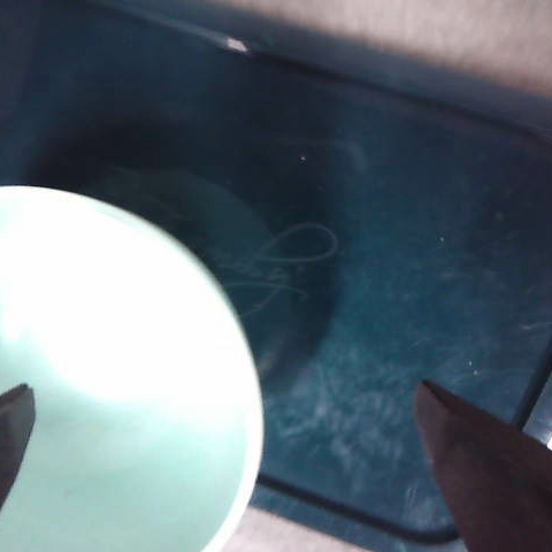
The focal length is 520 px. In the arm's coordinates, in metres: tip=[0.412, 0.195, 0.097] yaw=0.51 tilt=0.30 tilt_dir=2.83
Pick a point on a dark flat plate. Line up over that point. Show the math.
Dark flat plate: at (399, 289)
Where the gripper would land: (232, 390)
Error right in the image ≈ 0.046 m
Error up in the image ≈ 0.018 m
Image right, in the arm's axes = (cos(yaw), sin(yaw)) = (cos(0.51), sin(0.51)) = (0.873, 0.488)
Image up, in the arm's axes = (-sin(yaw), cos(yaw)) = (-0.488, 0.873)
Move = error right × image right + error up × image up = 0.046 × (0.873, 0.488) + 0.018 × (-0.488, 0.873) = (0.031, 0.038) m
Target = tip + move = (0.412, 0.195) + (0.031, 0.038) = (0.443, 0.233) m
Length of the move = √(0.031² + 0.038²) = 0.049 m
Lined up to begin with (within 0.02 m)? 0.049 ≥ 0.02, so no
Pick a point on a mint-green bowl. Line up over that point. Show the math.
Mint-green bowl: at (44, 381)
Where the gripper would land: (232, 390)
Error right in the image ≈ -0.080 m
Error up in the image ≈ -0.023 m
Image right, in the arm's axes = (cos(yaw), sin(yaw)) = (cos(0.51), sin(0.51)) = (0.873, 0.488)
Image up, in the arm's axes = (-sin(yaw), cos(yaw)) = (-0.488, 0.873)
Move = error right × image right + error up × image up = -0.080 × (0.873, 0.488) + (-0.023) × (-0.488, 0.873) = (-0.059, -0.059) m
Target = tip + move = (0.412, 0.195) + (-0.059, -0.059) = (0.353, 0.136) m
Length of the move = √((-0.059)² + (-0.059)²) = 0.083 m
Lined up to begin with (within 0.02 m)? 0.083 ≥ 0.02, so no
